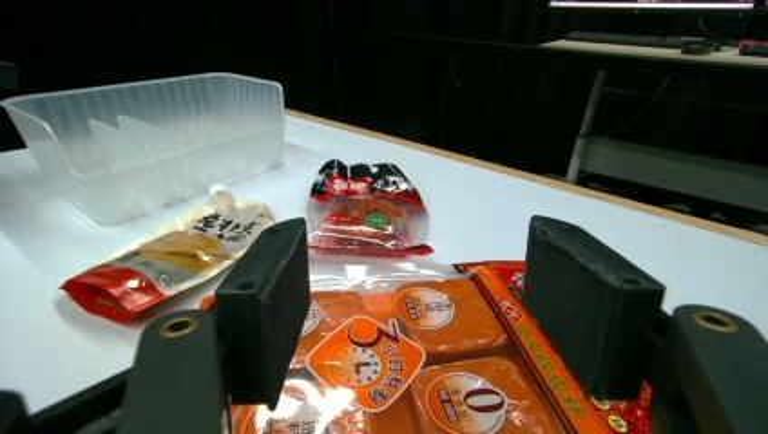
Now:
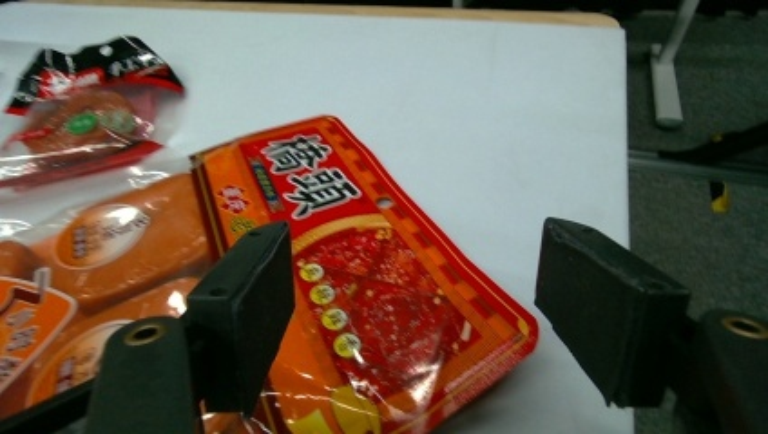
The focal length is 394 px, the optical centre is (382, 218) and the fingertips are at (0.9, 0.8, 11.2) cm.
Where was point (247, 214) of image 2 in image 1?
[522, 323]
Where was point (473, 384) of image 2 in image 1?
out of view
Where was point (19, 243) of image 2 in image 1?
[362, 295]
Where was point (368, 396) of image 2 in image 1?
out of view
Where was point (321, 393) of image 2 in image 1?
out of view
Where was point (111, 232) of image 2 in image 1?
[430, 307]
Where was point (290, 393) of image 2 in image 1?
out of view
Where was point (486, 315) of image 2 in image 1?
out of view
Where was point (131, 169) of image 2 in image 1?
[403, 261]
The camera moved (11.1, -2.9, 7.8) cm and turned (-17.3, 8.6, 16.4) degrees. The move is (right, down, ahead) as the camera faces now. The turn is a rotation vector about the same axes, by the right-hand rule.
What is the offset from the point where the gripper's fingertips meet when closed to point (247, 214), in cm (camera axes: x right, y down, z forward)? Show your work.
In image 1: (522, 323)
Lens distortion: small
Corrected for the turn = (522, 323) rotated by (17.3, -8.6, -16.4) degrees = (462, 169)
Shift in x = 462 − 247 = 215 px
Pixels from centre = 462 − 382 = 80 px
Depth = (focal length × move right − pixels from centre × move ahead) / shift = (394 × 11.1 − 80 × 7.8) / 215 = (4373.4 − 624) / 215 = 3749.4 / 215 = 17.4 cm
Right of the camera = (x − centre x) × depth / focal length = (247 − 382) × 17.4 / 394 = -6.0 cm
Down from the camera = (y − centre y) × depth / focal length = (214 − 218) × 17.4 / 394 = -0.2 cm
Offset = (right, down, depth) − fingertips = (-6.0, -0.2, 17.4) − (0.9, 0.8, 11.2) = (-6.9, -1.0, 6.2) cm
Between the fingers? no
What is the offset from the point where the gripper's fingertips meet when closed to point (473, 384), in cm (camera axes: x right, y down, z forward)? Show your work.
In image 1: out of view, so can't triangulate
Depth by eye ≈ 12.1 cm
Right of the camera = (x − centre x) × depth / focal length = (473 − 382) × 12.1 / 394 = 2.8 cm
Down from the camera = (y − centre y) × depth / focal length = (384 − 218) × 12.1 / 394 = 5.1 cm
Offset = (right, down, depth) − fingertips = (2.8, 5.1, 12.1) − (0.9, 0.8, 11.2) = (1.9, 4.3, 0.9) cm
Between the fingers? no
